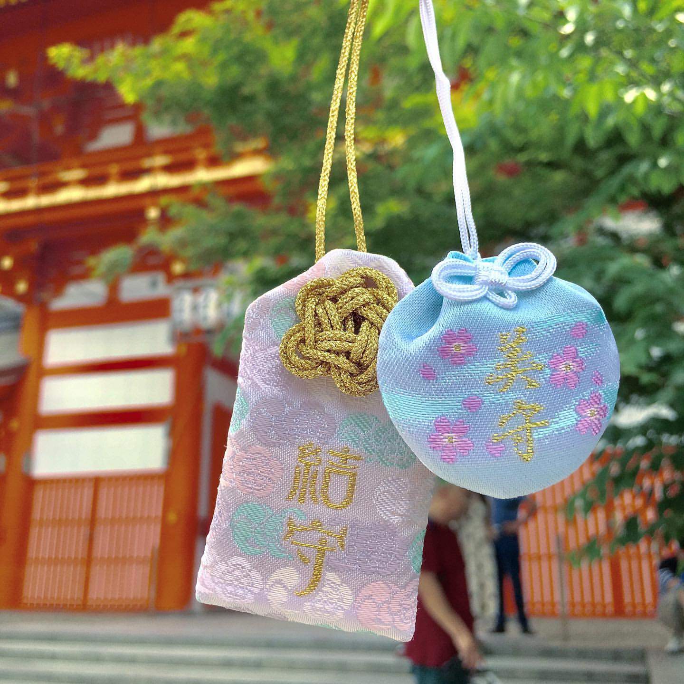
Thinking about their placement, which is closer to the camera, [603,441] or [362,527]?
[362,527]

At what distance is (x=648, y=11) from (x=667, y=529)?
170 centimetres

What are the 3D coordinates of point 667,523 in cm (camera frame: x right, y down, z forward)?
(114, 63, 238)

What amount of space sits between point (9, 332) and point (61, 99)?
2531mm

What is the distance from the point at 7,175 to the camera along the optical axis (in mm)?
6828

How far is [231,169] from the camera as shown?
234 inches

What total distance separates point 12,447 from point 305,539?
23.5ft

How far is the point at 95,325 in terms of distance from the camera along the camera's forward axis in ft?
22.9

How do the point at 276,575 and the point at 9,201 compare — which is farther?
the point at 9,201

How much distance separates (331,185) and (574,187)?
3.89 ft

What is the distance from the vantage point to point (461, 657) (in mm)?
2086

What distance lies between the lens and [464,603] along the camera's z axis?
2.21 metres

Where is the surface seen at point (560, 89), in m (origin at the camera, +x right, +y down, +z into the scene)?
(0.54, -0.62, 1.68)

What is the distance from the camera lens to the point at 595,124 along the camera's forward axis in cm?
189

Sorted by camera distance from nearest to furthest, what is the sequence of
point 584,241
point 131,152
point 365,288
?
point 365,288, point 584,241, point 131,152

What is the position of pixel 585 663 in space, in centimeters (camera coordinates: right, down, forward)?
(139, 183, 388)

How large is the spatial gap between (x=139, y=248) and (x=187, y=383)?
53.6 inches

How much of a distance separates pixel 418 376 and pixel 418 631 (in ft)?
6.11

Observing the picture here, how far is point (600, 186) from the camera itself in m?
2.69

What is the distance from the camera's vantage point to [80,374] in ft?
22.6

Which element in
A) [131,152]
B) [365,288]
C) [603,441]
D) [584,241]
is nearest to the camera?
[365,288]

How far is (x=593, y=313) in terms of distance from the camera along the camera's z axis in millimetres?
457
